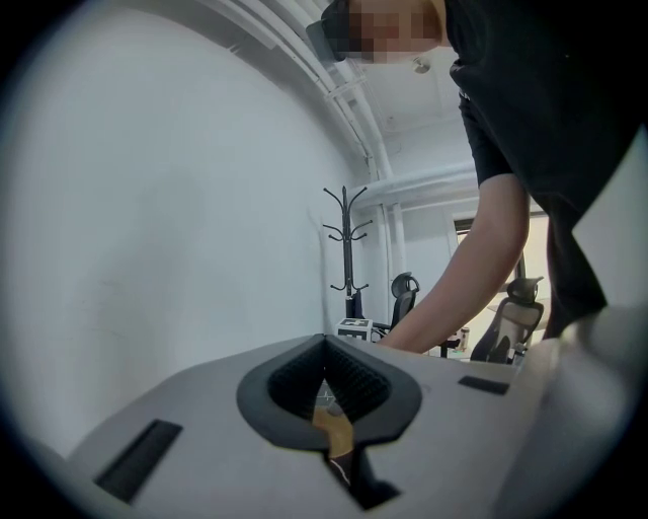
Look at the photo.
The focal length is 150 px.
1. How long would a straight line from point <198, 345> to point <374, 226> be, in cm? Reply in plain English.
Around 210.6 centimetres.
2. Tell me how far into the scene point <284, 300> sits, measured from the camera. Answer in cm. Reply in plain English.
It's roughly 82.6 centimetres from the lens.
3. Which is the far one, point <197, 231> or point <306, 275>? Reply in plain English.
Point <306, 275> is further.
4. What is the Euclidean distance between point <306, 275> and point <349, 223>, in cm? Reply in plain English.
45.9 centimetres
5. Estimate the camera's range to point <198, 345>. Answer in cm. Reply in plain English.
Maybe 43.1 centimetres.
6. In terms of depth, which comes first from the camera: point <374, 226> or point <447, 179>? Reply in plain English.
I'd say point <447, 179>.
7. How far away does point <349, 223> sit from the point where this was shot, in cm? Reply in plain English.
Its depth is about 102.0 centimetres.
